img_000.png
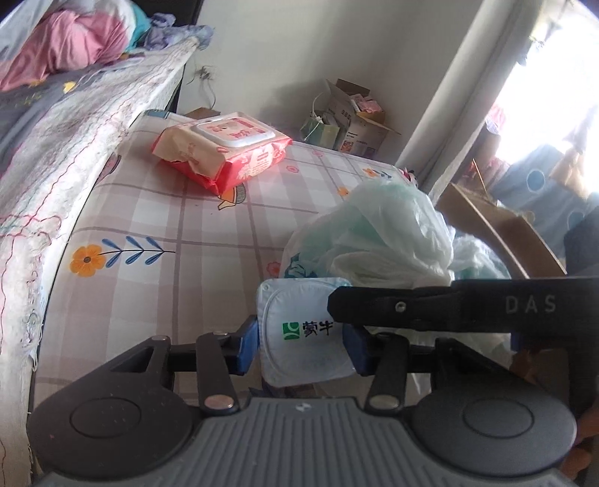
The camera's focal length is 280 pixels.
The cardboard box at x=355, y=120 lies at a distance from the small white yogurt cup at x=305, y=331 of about 164.7 centimetres.
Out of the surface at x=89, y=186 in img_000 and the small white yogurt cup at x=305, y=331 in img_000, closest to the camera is the small white yogurt cup at x=305, y=331 in img_000.
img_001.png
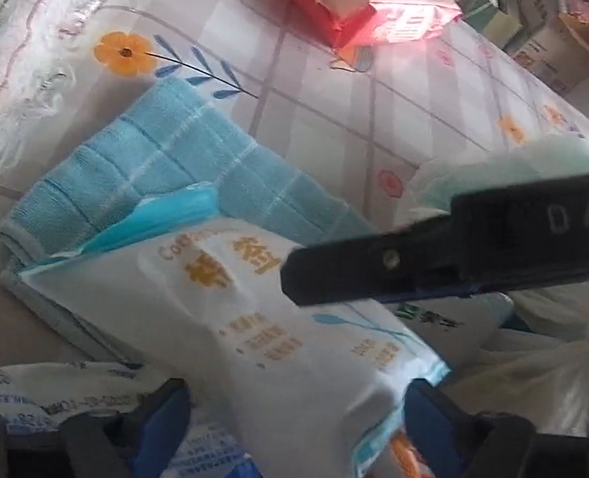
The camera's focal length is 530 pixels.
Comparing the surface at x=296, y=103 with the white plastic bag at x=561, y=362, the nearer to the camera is the white plastic bag at x=561, y=362.
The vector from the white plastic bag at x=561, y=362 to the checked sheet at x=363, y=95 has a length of 22.8 centimetres.
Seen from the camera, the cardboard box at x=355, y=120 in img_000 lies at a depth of 152.0 centimetres.
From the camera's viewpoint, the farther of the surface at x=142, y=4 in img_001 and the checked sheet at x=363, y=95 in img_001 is the checked sheet at x=363, y=95 in img_001.
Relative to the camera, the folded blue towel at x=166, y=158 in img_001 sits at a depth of 23.4 centimetres.
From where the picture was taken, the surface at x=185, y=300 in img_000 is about 20.8 centimetres away.
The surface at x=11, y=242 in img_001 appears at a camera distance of 18.0 centimetres.
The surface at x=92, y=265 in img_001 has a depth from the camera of 15.5 centimetres.
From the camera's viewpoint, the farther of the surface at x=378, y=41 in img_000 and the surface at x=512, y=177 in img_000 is the surface at x=512, y=177 in img_000.
